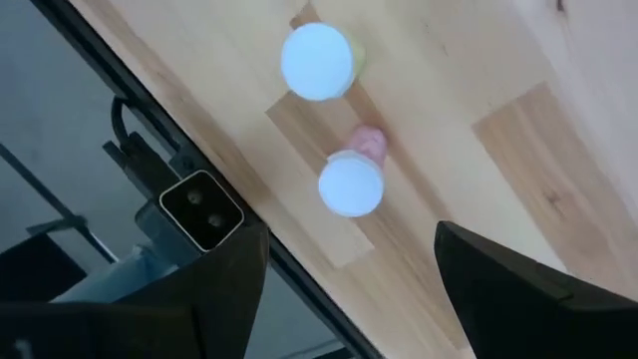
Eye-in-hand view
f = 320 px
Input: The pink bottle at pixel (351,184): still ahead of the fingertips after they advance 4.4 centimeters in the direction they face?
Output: no
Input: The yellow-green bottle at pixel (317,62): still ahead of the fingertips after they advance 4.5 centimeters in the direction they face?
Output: no
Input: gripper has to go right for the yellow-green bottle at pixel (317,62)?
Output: no
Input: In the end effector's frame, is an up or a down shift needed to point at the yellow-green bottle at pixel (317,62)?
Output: up
